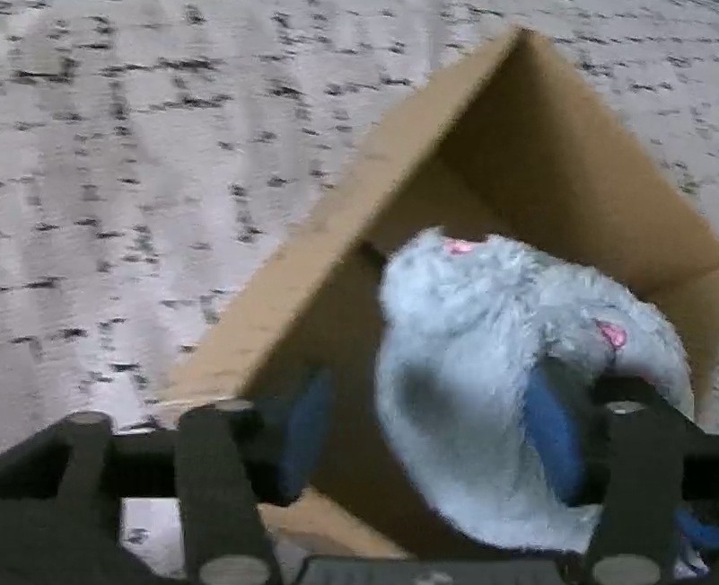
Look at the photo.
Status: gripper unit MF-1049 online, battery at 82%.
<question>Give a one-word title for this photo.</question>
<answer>Plush</answer>
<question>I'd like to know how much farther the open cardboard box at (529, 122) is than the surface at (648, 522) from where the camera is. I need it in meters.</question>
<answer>0.214 metres behind.</answer>
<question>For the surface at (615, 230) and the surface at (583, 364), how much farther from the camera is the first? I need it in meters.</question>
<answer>About 0.151 metres further away.</answer>
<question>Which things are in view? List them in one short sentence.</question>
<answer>A fluffy plush toy, an open cardboard box, a patterned cloth and a gripper's two fingers are in view.</answer>
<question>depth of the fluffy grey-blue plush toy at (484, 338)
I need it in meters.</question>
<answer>I'd say 0.148 metres.</answer>
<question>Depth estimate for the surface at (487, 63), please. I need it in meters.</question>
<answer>Roughly 0.236 metres from the viewpoint.</answer>
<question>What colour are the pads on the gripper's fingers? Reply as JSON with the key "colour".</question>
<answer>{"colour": "blue"}</answer>
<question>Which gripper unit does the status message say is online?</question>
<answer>Unit MF-1049</answer>
